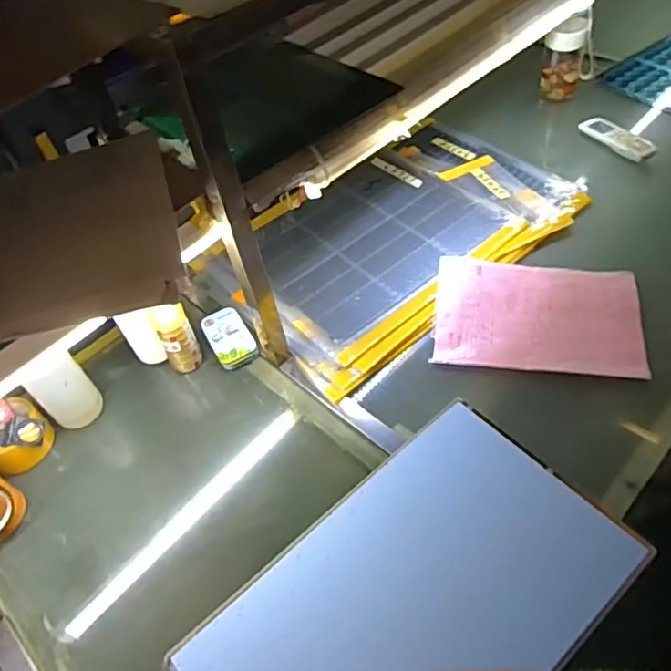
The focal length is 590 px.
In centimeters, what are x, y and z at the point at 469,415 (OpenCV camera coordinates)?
(18.2, 10.8, 80.0)

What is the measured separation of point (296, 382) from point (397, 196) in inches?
17.89

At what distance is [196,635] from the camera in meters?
0.665

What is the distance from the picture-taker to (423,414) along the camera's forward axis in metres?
0.829

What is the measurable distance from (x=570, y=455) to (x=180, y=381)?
0.600 metres

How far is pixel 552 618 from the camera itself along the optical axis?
0.648 meters

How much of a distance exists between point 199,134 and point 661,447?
0.683m

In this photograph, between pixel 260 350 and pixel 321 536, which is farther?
pixel 260 350

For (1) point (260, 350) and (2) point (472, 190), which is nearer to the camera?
(1) point (260, 350)

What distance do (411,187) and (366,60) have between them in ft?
1.101

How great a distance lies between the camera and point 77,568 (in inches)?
28.52

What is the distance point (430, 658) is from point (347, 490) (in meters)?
0.213

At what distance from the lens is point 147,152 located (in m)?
0.731

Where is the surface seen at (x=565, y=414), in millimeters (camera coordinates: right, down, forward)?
(321, 109, 820)

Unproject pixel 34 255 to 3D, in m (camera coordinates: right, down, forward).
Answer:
(-0.327, -0.087, 0.636)

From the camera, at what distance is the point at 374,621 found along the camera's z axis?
2.198 ft

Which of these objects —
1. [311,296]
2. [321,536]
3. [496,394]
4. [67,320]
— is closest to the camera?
[67,320]

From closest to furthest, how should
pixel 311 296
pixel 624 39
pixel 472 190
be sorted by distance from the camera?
1. pixel 311 296
2. pixel 472 190
3. pixel 624 39

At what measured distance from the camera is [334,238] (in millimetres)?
1062

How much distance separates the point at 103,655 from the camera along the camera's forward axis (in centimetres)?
65.8

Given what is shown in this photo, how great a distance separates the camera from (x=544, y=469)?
2.456ft

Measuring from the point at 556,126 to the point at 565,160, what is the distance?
0.081 meters
